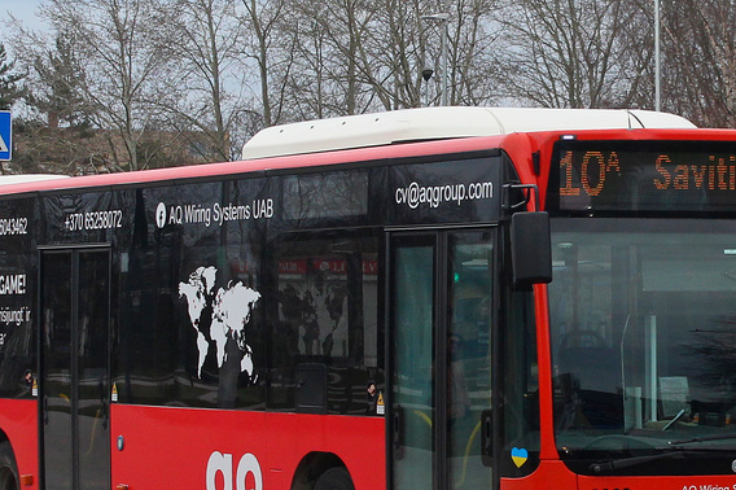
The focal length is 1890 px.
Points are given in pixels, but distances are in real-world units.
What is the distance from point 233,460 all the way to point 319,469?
95 cm

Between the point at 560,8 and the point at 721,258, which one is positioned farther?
the point at 560,8

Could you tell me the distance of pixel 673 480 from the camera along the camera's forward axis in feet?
32.0

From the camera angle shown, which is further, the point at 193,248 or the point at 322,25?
the point at 322,25

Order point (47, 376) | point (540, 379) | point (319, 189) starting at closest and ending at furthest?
point (540, 379), point (319, 189), point (47, 376)

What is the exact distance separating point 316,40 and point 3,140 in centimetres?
3551

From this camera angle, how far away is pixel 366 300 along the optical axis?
11076mm

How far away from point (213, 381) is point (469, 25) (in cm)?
4976

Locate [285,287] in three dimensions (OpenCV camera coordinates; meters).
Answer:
(-0.52, 0.27, 11.94)

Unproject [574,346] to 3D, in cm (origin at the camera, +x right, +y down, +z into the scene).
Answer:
(107, 53, 974)

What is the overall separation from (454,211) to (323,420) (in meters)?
1.69

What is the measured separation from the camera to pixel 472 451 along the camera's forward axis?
10070 millimetres

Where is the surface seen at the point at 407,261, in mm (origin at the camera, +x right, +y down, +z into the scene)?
(226, 93, 10807)

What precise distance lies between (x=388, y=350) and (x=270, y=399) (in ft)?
4.58

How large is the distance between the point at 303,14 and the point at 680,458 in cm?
4981

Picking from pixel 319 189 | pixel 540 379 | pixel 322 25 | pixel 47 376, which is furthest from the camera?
pixel 322 25

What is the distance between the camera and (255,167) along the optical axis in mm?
12460

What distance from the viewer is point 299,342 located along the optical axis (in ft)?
38.4

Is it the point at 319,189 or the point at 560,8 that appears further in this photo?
the point at 560,8

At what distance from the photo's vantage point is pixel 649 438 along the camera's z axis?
9787mm

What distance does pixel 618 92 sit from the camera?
2370 inches

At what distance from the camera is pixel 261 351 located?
12078mm

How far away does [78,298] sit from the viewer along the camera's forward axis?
14.4 metres
